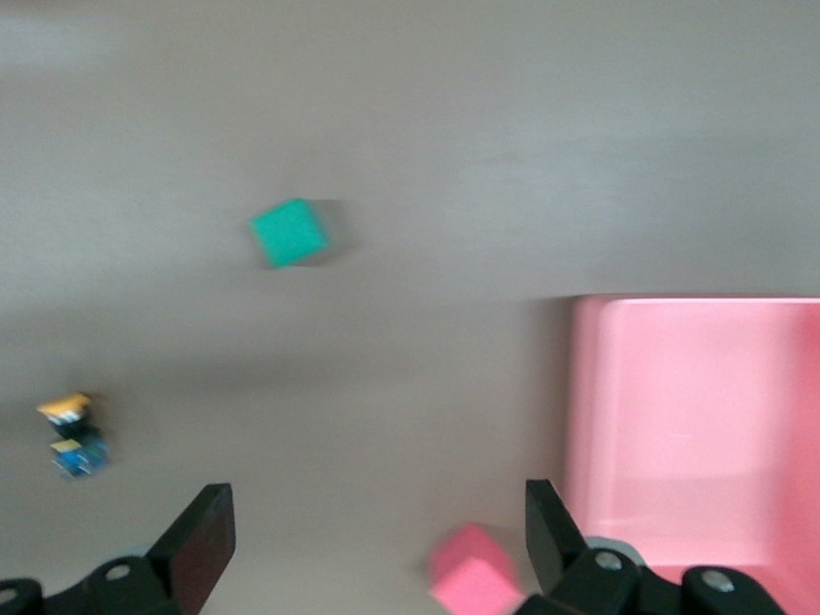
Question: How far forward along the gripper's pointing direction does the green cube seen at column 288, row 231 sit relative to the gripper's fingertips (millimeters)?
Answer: 287

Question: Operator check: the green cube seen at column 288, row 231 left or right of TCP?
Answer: left

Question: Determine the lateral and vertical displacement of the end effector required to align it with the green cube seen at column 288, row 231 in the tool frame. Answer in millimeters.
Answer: 96 to the left / 96 up

